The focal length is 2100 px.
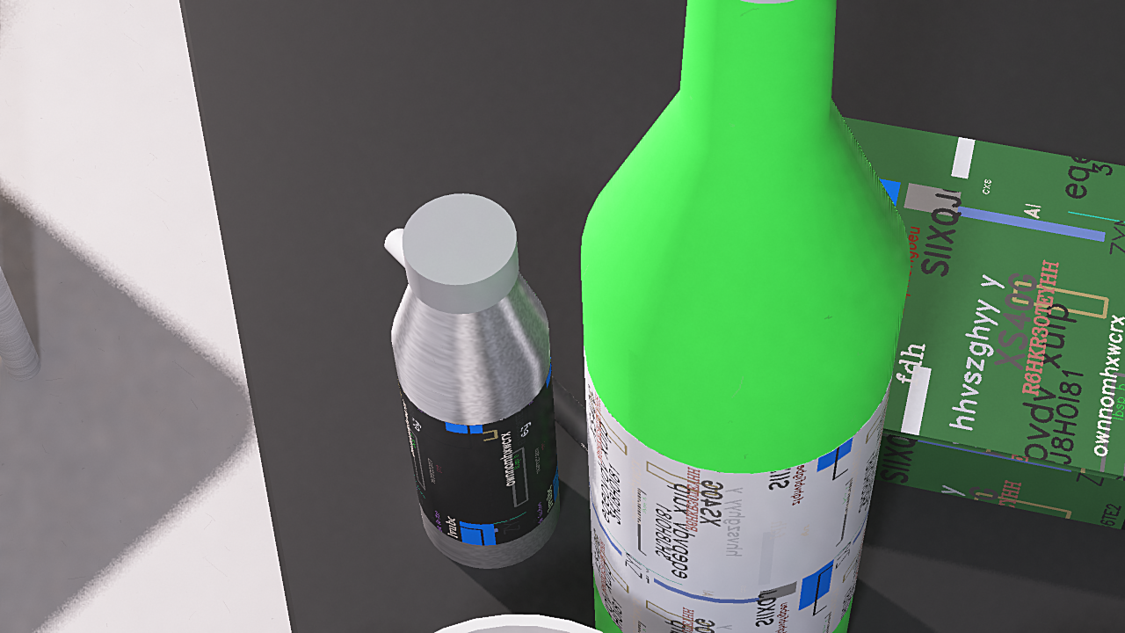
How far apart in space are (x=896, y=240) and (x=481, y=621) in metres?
0.137

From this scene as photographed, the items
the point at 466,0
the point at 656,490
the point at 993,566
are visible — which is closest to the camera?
the point at 656,490

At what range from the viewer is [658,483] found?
508mm

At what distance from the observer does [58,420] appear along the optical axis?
1742 millimetres

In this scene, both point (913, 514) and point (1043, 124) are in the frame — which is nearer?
point (913, 514)

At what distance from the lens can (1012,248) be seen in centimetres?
67.8

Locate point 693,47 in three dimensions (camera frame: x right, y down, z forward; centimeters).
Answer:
(2.6, -5.4, 41.9)

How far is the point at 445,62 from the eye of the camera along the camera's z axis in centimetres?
77.1

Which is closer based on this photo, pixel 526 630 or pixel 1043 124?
pixel 526 630

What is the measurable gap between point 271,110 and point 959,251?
25.4cm

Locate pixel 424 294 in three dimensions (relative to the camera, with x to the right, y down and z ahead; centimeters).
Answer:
(-3.6, -0.6, 54.9)

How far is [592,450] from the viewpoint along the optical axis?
0.537 meters

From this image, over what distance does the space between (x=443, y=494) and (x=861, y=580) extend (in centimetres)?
13.2

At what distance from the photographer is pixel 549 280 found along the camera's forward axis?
71.2cm

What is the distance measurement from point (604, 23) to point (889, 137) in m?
0.129

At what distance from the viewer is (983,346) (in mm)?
657

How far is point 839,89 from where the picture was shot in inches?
29.83

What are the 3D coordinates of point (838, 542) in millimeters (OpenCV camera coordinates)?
(71, 58, 540)

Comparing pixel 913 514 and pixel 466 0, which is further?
pixel 466 0

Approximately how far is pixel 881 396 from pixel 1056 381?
0.167m

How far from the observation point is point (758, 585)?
1.767ft

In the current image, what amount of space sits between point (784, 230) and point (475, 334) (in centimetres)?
13.6

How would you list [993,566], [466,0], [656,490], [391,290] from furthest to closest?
1. [466,0]
2. [391,290]
3. [993,566]
4. [656,490]
